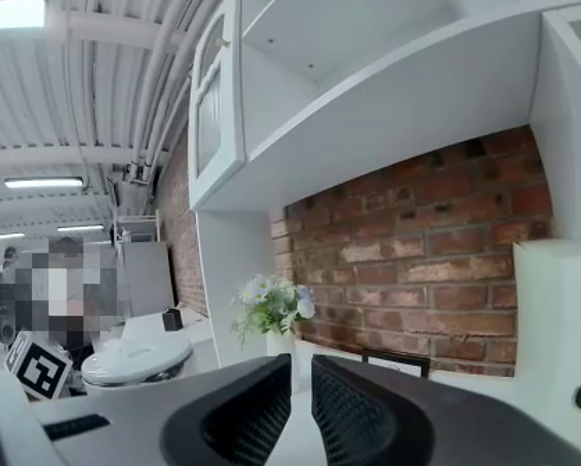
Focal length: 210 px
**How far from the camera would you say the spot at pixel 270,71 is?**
I'd estimate 42.7 cm.

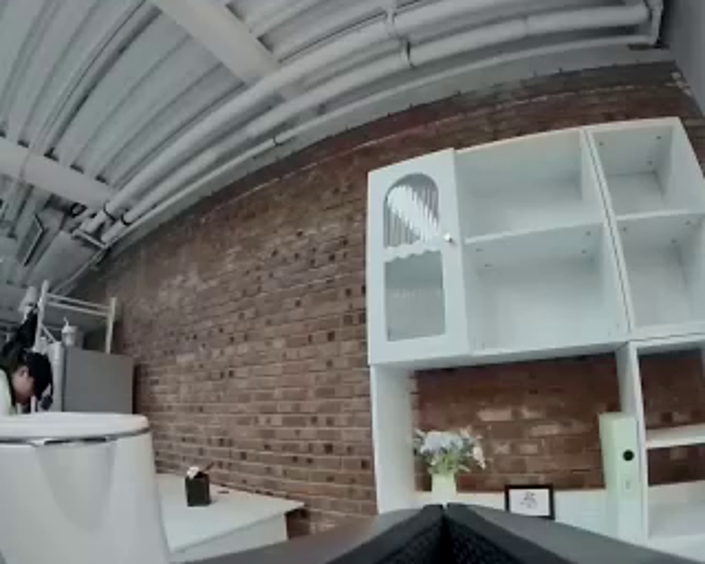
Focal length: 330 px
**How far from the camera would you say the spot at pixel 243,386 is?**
I'd estimate 169.8 cm.

